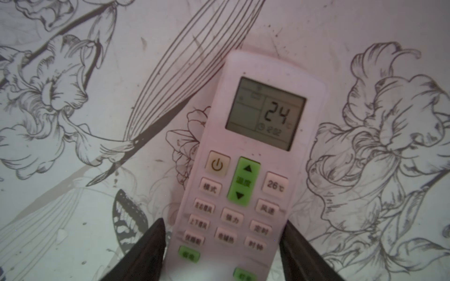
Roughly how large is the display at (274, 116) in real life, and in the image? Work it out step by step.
Actual size ≈ 3.3 cm
Edge pixels: (233, 103), (297, 124)
Apparent size = √((297 − 233)² + (124 − 103)²) = 67 px
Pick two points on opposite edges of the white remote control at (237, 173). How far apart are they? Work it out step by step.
Actual size ≈ 5.1 cm
Edge pixels: (194, 160), (294, 191)
Apparent size = √((294 − 194)² + (191 − 160)²) = 105 px
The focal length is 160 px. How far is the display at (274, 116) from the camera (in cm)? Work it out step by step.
Depth = focal length × actual size ÷ apparent size = 160 × 3.3 ÷ 67 = 7.9 cm
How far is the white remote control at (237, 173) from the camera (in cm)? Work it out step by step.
Depth = focal length × actual size ÷ apparent size = 160 × 5.1 ÷ 105 = 7.8 cm
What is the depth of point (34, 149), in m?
0.11
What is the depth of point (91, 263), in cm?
10.6
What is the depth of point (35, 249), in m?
0.11
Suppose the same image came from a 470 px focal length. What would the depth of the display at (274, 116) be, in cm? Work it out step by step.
Depth = focal length × actual size ÷ apparent size = 470 × 3.3 ÷ 67 = 23.1 cm
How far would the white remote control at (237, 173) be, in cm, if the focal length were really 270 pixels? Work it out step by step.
Depth = focal length × actual size ÷ apparent size = 270 × 5.1 ÷ 105 = 13.1 cm
